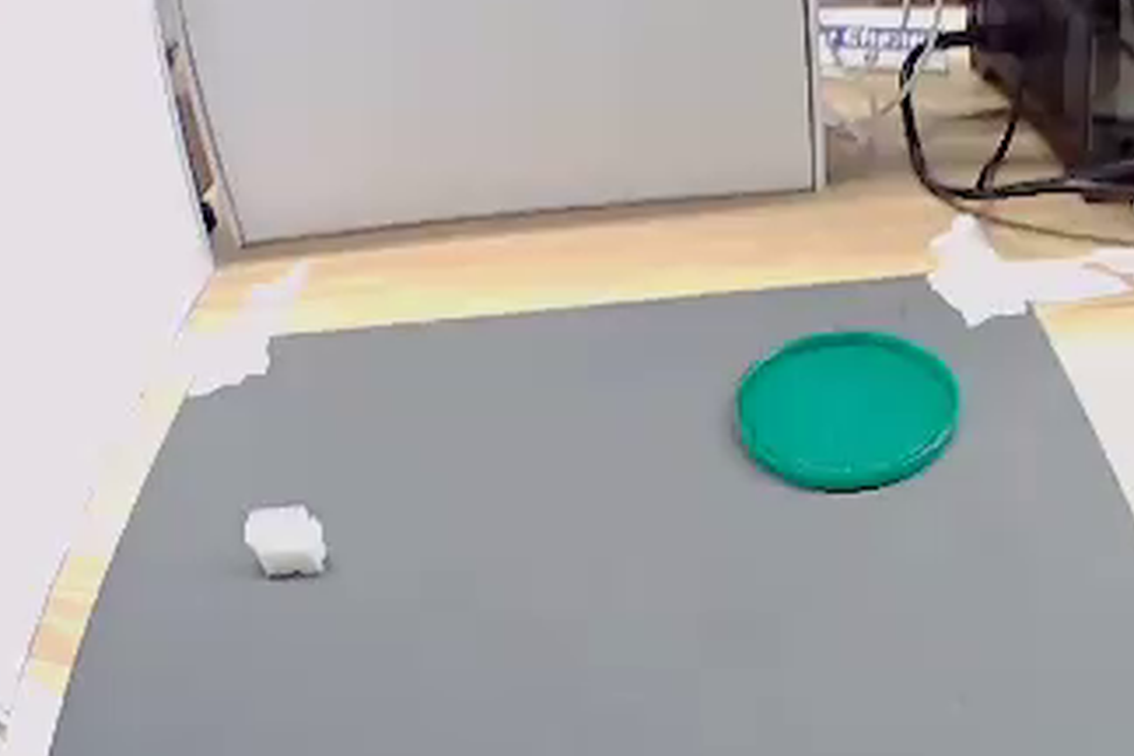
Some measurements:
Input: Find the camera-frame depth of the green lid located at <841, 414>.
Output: 14.4 inches
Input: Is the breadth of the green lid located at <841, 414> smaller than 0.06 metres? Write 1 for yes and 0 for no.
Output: 0
